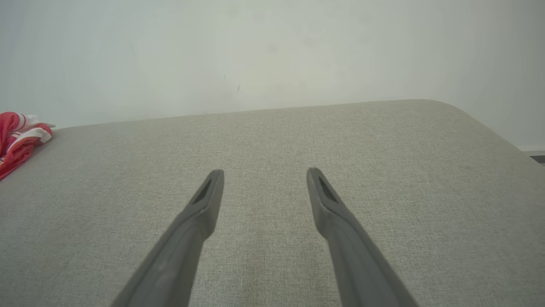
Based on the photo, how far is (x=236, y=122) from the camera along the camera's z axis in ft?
1.321

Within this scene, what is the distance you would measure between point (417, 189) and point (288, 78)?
0.449 metres

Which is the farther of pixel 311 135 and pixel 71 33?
pixel 71 33

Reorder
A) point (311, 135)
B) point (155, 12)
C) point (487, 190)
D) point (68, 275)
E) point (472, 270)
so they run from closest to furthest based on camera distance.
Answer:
point (472, 270)
point (68, 275)
point (487, 190)
point (311, 135)
point (155, 12)

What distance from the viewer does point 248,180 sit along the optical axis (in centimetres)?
26.3

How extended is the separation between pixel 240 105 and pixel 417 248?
559 mm

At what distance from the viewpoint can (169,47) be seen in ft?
1.759

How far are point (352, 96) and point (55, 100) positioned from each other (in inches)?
36.72

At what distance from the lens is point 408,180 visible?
24.1 centimetres

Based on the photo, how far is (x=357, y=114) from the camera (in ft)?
1.260

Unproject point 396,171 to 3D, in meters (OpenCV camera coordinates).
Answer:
(0.152, 0.002, 0.254)

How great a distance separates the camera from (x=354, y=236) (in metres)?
0.070

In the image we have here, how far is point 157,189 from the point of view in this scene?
265 mm

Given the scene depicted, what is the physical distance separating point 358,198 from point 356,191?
0.010 m

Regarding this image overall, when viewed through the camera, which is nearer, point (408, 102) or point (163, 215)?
point (163, 215)

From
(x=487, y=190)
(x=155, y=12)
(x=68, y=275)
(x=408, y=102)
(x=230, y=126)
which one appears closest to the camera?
(x=68, y=275)

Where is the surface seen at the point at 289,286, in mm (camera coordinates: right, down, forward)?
(14, 98, 173)

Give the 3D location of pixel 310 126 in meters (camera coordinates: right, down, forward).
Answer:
(0.064, -0.073, 0.356)

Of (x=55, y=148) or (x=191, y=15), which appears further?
(x=191, y=15)

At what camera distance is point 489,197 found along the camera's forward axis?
0.216m

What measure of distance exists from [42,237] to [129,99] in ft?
1.725

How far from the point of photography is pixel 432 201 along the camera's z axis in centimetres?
21.7

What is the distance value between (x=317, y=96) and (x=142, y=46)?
490 mm
